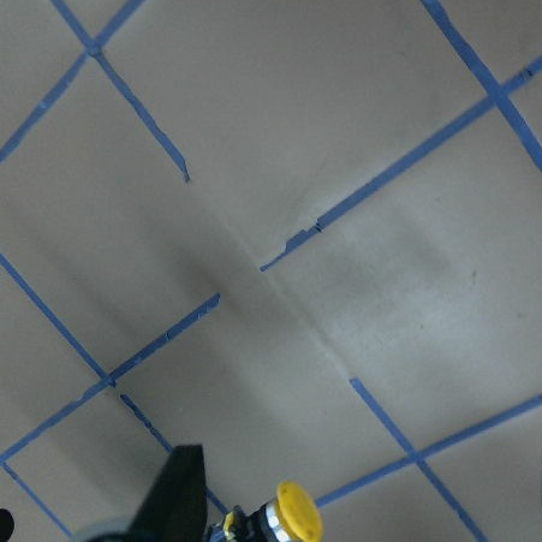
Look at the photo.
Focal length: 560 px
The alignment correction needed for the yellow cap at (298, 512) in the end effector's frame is 3.5 cm left and 15.6 cm down.
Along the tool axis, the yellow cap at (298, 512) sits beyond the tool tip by 22.8 cm.
